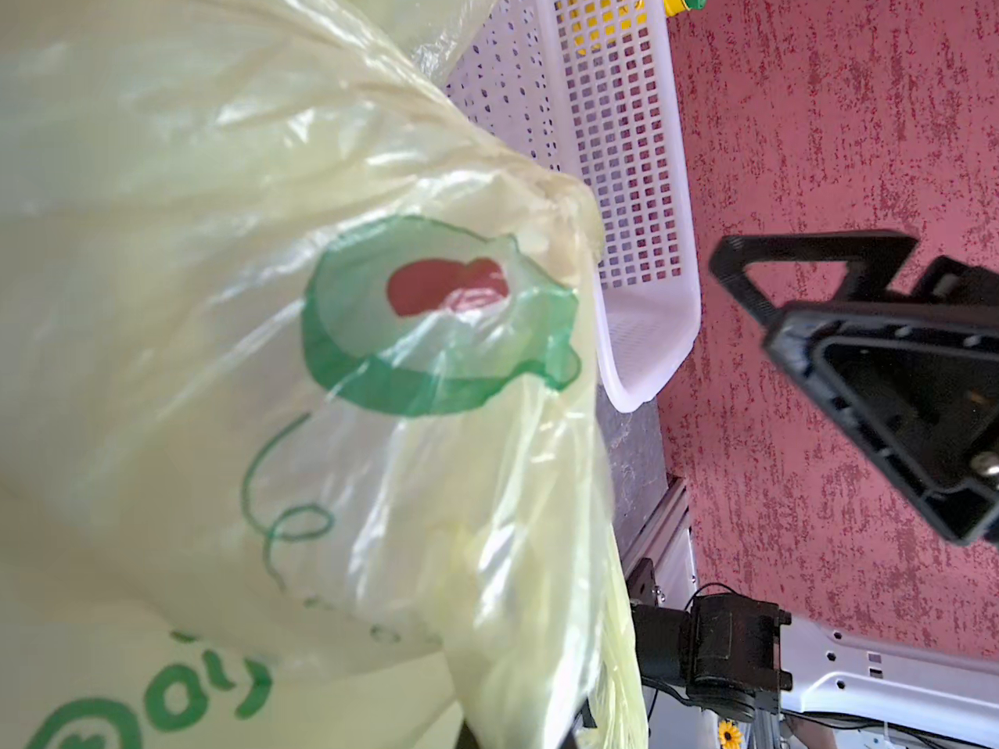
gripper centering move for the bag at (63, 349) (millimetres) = left by 49 / up by 64
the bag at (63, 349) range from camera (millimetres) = 57
